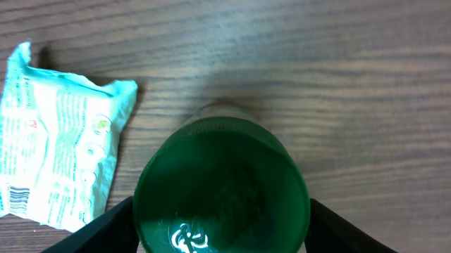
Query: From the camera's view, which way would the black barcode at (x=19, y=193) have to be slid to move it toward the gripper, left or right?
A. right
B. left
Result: A
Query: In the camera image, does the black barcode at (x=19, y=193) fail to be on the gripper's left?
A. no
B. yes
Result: A
